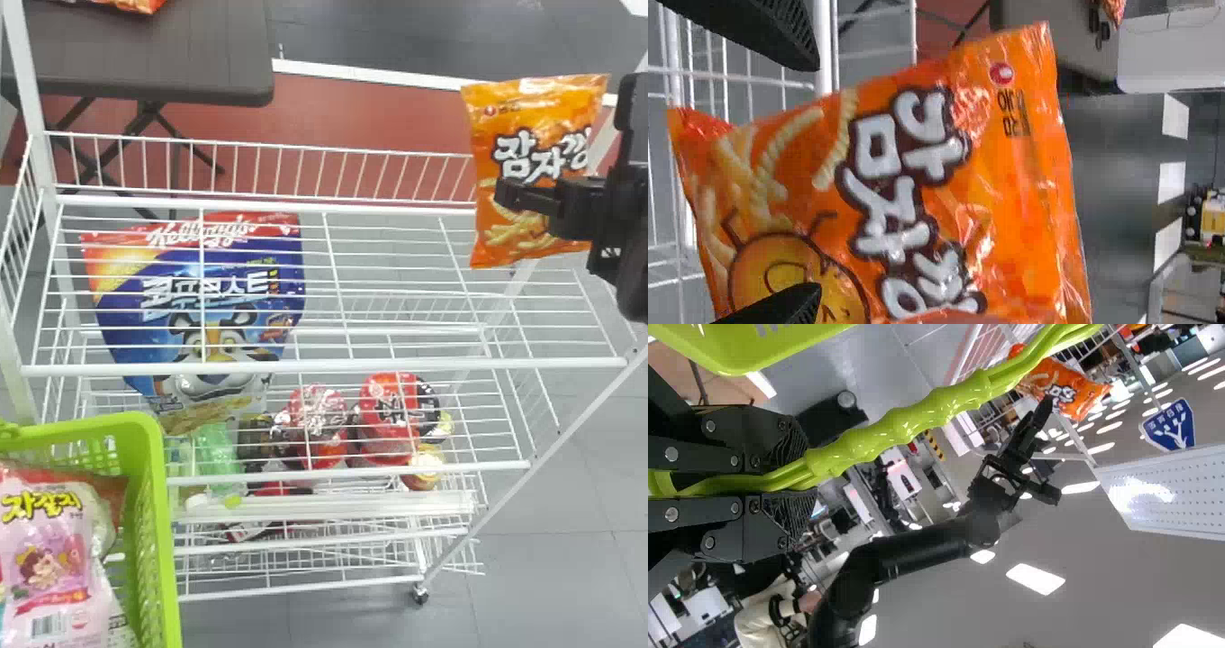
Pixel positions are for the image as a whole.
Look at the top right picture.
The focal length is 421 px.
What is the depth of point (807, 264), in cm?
21.9
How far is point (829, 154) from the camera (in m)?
0.22
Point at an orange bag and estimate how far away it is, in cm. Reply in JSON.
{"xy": [992, 211], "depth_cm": 21.5}
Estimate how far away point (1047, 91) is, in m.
0.23
